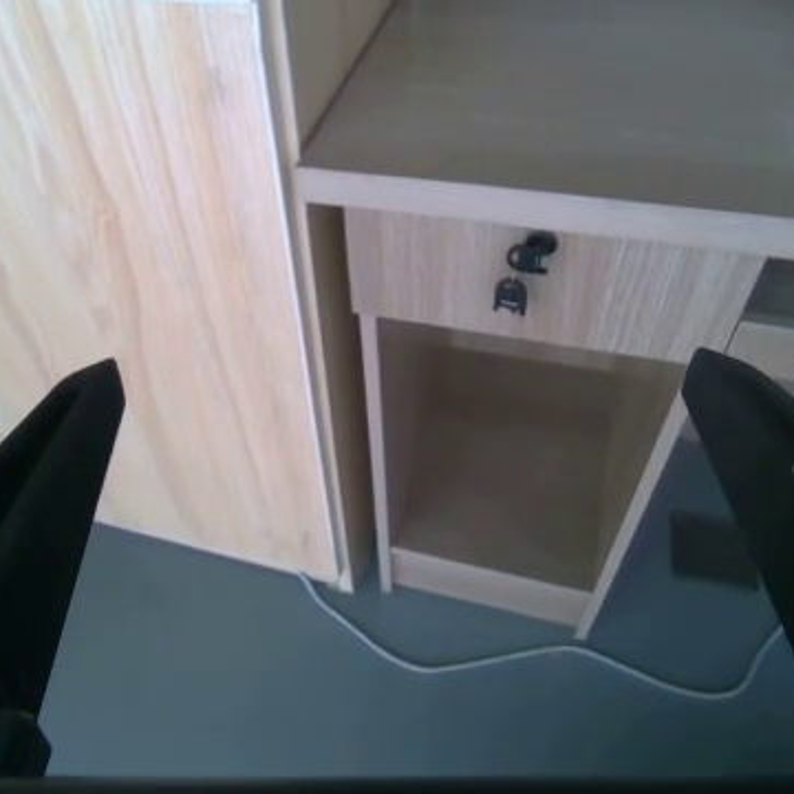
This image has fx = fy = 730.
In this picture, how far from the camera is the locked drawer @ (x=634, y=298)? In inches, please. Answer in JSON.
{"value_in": 21.0}
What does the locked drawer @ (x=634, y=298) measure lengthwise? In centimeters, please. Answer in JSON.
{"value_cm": 28.6}
